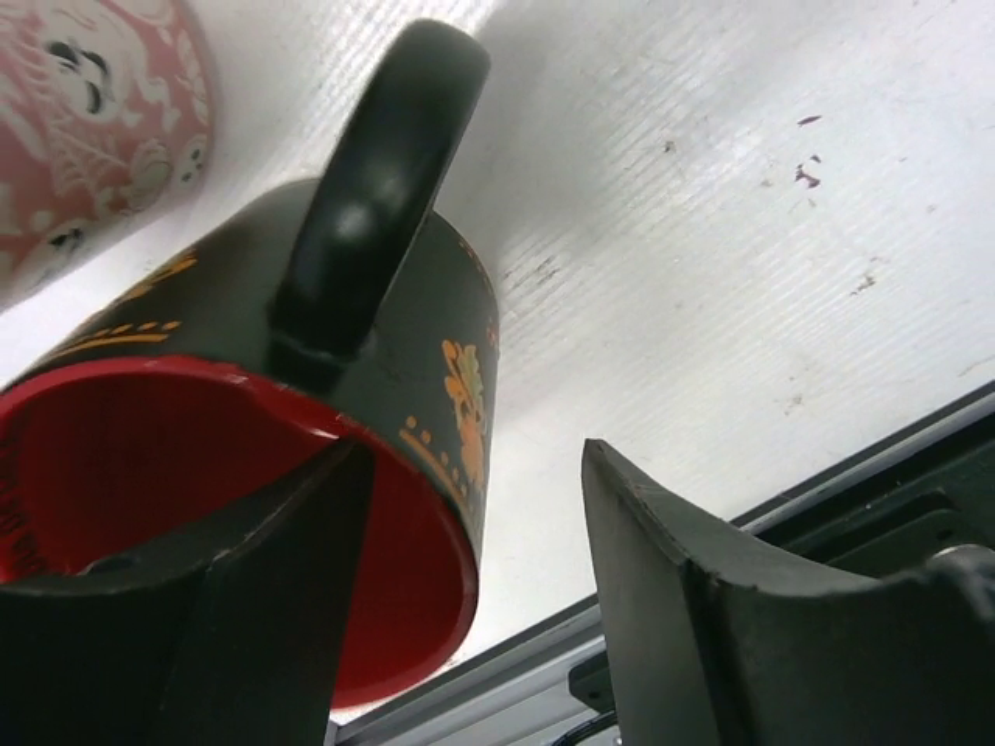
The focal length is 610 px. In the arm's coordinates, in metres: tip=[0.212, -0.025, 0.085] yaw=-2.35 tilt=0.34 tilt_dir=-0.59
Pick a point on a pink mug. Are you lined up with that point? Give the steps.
Pink mug: at (104, 101)
Going straight down, the gripper lands at: (473, 450)
Error right in the picture: about -0.079 m
Error up in the picture: about 0.075 m
Picture right, in the arm's axes = (cos(yaw), sin(yaw)) = (cos(-2.35), sin(-2.35)) = (-0.703, -0.711)
Picture up, in the arm's axes = (-sin(yaw), cos(yaw)) = (0.711, -0.703)
Move = error right * picture right + error up * picture up = -0.079 * (-0.703, -0.711) + 0.075 * (0.711, -0.703) = (0.109, 0.003) m
New position = tip + move = (0.212, -0.025) + (0.109, 0.003) = (0.321, -0.022) m
Distance to move = sqrt(0.109^2 + 0.003^2) = 0.109 m
Lined up (within 0.02 m)? 0.109 >= 0.02, so no
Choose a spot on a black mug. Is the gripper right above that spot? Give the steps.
Black mug: at (333, 314)
Going straight down, the gripper lands at: (473, 450)
Error right in the picture: about -0.020 m
Error up in the picture: about 0.048 m
Picture right, in the arm's axes = (cos(yaw), sin(yaw)) = (cos(-2.35), sin(-2.35)) = (-0.703, -0.711)
Picture up, in the arm's axes = (-sin(yaw), cos(yaw)) = (0.711, -0.703)
Move = error right * picture right + error up * picture up = -0.020 * (-0.703, -0.711) + 0.048 * (0.711, -0.703) = (0.048, -0.020) m
New position = tip + move = (0.212, -0.025) + (0.048, -0.020) = (0.260, -0.045) m
Distance to move = sqrt(0.048^2 + (-0.020)^2) = 0.052 m
Lined up (within 0.02 m)? 0.052 >= 0.02, so no
